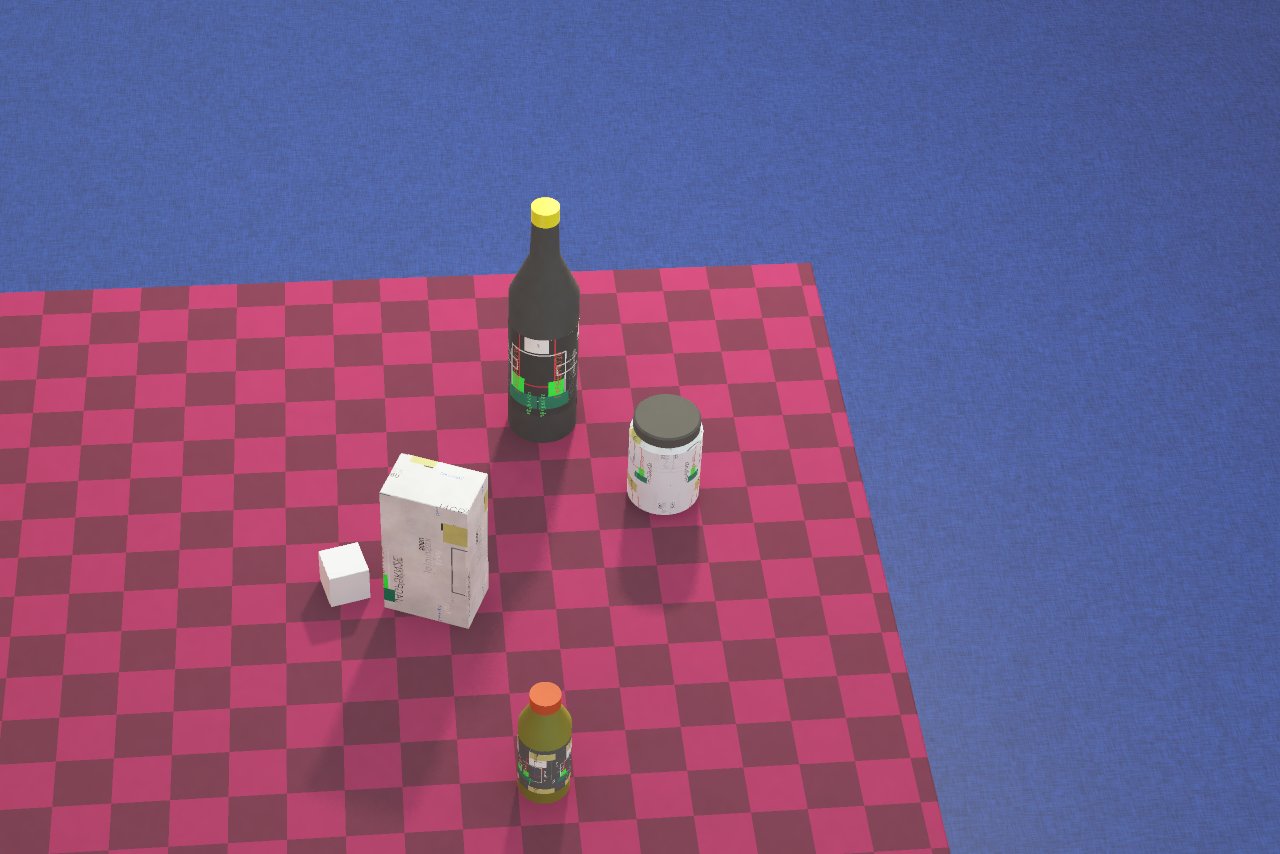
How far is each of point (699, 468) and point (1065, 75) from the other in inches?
84.21

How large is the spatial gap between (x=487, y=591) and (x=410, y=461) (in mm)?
185

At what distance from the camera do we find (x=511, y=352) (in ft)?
9.030

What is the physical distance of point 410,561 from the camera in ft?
8.429

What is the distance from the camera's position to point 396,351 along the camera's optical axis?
2916 mm

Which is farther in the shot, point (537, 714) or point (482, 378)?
point (482, 378)

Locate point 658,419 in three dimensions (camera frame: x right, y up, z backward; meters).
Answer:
(0.019, 0.008, -2.683)

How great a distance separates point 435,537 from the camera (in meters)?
2.534

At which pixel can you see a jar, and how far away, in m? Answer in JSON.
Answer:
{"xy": [664, 454], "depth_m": 2.673}

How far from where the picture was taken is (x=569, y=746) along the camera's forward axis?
2419mm

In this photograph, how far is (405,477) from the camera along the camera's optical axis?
2531 mm

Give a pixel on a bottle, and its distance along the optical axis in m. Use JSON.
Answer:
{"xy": [543, 335], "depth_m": 2.708}

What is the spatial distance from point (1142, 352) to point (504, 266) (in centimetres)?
103.7

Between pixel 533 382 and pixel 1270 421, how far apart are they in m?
1.636

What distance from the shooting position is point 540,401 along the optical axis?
9.099 ft

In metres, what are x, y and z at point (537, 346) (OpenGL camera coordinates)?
(-0.109, 0.086, -2.719)

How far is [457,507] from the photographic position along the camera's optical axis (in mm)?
2503

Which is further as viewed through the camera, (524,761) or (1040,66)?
(1040,66)

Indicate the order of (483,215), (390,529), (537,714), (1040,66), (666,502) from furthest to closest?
(1040,66)
(483,215)
(666,502)
(390,529)
(537,714)
